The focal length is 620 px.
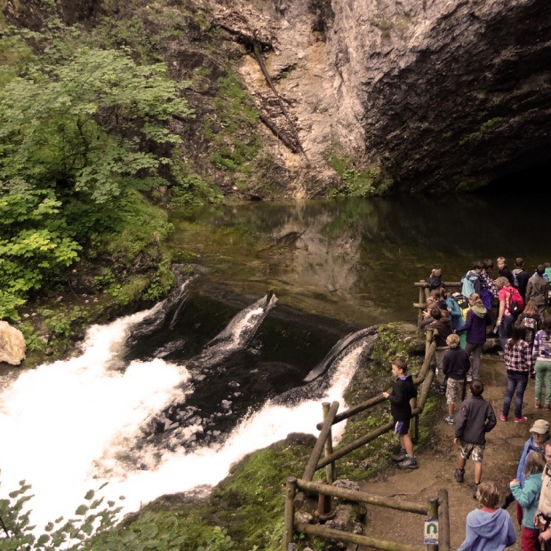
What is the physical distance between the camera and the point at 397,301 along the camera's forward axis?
553 inches

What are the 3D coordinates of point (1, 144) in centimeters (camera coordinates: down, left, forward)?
(-308, 646, 1473)

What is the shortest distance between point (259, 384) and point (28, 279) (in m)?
5.97

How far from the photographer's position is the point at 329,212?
23.5 meters

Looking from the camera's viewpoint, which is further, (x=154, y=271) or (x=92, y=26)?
(x=92, y=26)

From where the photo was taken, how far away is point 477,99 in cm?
2201

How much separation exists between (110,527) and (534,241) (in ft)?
60.0

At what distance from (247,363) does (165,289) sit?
356 cm

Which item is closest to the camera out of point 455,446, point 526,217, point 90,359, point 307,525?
point 307,525

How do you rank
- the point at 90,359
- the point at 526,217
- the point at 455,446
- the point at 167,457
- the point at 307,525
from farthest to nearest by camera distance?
the point at 526,217
the point at 90,359
the point at 167,457
the point at 455,446
the point at 307,525

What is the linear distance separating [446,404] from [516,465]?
1592mm

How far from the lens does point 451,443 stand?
27.1 feet

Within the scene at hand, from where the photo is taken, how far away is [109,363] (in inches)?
491

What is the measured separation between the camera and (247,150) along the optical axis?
25831mm

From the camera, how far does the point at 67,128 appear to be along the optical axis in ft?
49.7

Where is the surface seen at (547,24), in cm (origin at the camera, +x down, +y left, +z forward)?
(-751, -816, 1840)

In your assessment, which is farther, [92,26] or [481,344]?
[92,26]

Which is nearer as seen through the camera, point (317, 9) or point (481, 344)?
point (481, 344)

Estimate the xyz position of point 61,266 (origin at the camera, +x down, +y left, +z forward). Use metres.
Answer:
(-0.21, 4.90, 14.26)

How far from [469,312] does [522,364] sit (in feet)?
3.81

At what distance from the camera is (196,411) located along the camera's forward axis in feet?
35.7

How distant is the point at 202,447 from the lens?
1011 centimetres

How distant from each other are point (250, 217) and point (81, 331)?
10055mm
